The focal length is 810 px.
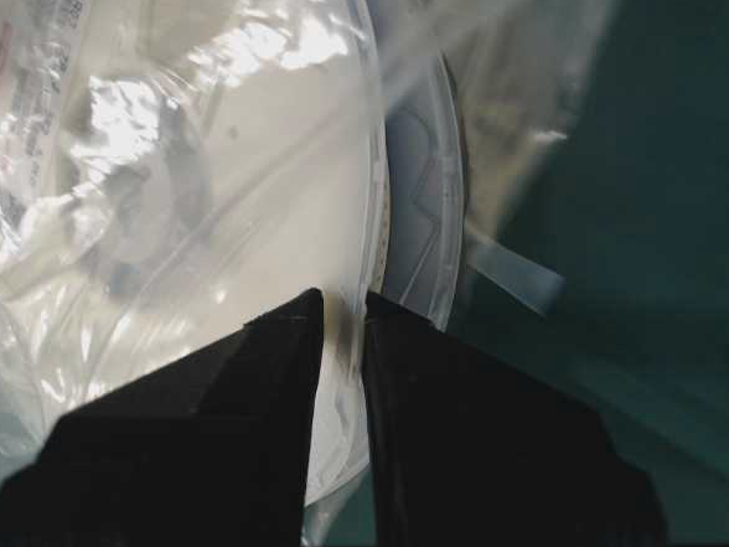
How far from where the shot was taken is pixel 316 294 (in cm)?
15.0

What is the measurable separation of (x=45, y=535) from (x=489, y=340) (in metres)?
0.094

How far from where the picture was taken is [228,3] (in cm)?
16.8

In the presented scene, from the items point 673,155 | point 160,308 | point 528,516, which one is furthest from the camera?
point 160,308

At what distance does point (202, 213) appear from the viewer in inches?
7.17

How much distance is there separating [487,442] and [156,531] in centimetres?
3.4

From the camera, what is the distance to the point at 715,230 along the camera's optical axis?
126 mm

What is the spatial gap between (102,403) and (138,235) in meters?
0.107

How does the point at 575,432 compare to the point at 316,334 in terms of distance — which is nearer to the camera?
the point at 575,432

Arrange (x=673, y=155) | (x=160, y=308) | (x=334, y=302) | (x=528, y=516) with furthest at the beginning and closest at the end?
(x=160, y=308) → (x=334, y=302) → (x=673, y=155) → (x=528, y=516)

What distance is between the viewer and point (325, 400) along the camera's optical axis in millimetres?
166

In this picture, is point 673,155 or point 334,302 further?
point 334,302

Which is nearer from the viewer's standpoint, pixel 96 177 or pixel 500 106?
pixel 500 106

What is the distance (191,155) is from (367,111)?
0.048m

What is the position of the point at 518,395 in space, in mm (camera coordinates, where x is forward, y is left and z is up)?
(93, -18, -14)

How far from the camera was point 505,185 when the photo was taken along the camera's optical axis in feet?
0.473

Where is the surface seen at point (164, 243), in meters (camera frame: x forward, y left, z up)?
(0.190, 0.047, 0.007)

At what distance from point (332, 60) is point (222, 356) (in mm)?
72

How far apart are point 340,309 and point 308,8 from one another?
59 mm

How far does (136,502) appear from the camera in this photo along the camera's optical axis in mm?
78

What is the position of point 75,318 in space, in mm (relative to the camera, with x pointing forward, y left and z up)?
(212, 76, -12)

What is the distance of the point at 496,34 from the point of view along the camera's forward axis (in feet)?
0.460

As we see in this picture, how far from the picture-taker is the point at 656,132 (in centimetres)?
12.9
